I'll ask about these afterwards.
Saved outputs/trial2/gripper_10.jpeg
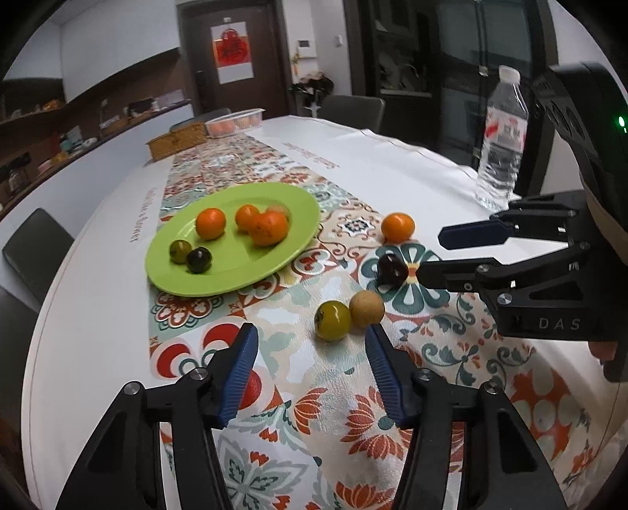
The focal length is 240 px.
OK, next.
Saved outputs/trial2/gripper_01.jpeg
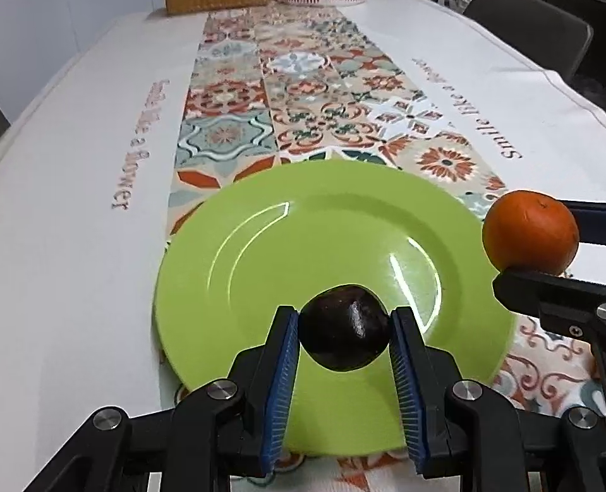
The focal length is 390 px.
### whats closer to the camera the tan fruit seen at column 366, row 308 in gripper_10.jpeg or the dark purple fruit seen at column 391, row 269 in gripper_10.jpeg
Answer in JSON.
{"estimate": "tan fruit"}

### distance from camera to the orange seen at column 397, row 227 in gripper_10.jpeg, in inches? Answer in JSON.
{"estimate_in": 9.1}

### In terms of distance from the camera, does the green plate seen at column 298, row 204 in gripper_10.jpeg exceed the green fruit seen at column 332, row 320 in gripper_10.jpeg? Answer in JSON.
{"estimate": true}

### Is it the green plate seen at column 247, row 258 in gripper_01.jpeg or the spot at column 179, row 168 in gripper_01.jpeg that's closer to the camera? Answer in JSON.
{"estimate": "green plate seen at column 247, row 258 in gripper_01.jpeg"}

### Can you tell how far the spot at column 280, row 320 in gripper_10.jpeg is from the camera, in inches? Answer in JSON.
{"estimate_in": 7.4}

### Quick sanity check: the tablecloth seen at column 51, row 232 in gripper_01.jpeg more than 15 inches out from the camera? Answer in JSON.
{"estimate": false}

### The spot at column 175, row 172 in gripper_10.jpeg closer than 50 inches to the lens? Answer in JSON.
{"estimate": true}

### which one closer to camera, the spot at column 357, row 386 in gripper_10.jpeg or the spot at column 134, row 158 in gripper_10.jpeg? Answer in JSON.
{"estimate": "spot at column 357, row 386 in gripper_10.jpeg"}

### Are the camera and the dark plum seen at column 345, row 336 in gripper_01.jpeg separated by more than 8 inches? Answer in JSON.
{"estimate": false}

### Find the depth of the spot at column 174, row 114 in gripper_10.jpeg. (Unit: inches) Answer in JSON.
{"estimate_in": 53.0}

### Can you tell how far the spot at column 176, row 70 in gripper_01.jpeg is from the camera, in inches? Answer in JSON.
{"estimate_in": 20.1}

